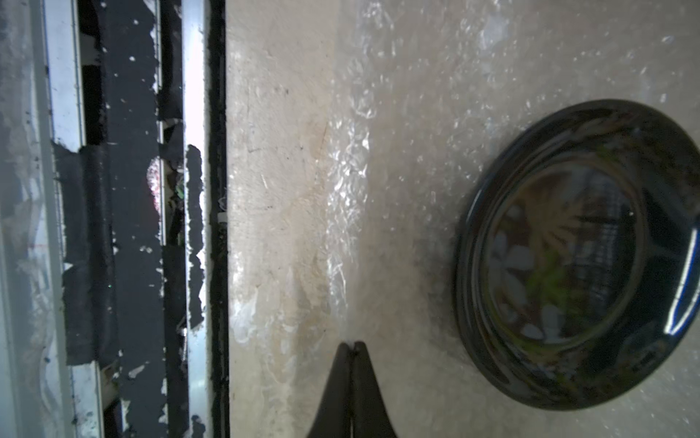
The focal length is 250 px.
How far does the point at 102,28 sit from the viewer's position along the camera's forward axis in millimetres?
100

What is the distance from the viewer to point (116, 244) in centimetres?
10.9

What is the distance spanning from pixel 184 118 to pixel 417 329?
15.1cm

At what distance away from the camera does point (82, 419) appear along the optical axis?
0.115 meters

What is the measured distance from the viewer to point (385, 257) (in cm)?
12.9

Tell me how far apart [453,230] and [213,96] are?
0.434 feet

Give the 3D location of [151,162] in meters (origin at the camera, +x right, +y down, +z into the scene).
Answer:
(-0.086, -0.023, 0.108)

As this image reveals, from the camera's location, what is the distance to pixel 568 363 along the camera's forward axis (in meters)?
0.150

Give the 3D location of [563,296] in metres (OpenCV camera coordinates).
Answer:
(0.130, 0.044, 0.148)

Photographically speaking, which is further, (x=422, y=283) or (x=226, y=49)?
(x=422, y=283)

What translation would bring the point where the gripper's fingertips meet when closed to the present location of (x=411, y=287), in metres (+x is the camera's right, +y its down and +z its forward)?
(0.034, -0.016, 0.038)

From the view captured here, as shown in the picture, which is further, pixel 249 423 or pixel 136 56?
pixel 249 423

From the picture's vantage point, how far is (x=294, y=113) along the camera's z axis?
0.114 meters

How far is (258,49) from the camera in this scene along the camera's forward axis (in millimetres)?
109

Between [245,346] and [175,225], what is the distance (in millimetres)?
65

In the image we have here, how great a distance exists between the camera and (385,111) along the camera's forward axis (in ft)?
0.394

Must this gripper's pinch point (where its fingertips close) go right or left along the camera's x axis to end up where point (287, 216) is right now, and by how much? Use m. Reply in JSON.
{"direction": "left", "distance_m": 0.030}

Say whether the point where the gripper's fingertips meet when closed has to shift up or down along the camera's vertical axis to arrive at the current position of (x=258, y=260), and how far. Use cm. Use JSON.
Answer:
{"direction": "up", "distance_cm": 3.2}

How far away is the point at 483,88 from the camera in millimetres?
126

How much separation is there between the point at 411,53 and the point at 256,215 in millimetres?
105

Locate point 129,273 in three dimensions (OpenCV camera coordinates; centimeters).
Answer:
(-9.9, 2.3, 11.1)

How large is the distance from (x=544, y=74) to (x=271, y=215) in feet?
0.519

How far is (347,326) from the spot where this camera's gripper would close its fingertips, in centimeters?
3.6

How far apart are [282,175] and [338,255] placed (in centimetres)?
4.6
